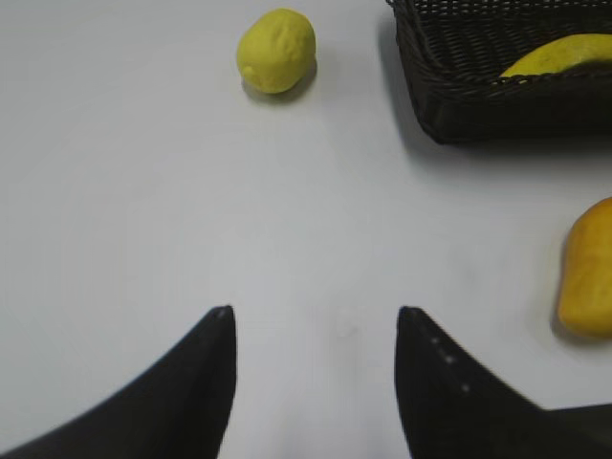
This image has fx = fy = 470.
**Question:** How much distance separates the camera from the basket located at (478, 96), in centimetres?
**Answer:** 32.0

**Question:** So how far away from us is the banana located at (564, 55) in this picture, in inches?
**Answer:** 15.5

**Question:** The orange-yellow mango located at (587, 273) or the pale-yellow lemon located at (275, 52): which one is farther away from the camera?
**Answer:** pale-yellow lemon

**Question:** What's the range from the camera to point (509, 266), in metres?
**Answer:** 0.357

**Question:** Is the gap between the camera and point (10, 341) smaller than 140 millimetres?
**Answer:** no

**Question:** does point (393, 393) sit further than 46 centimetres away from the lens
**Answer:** no

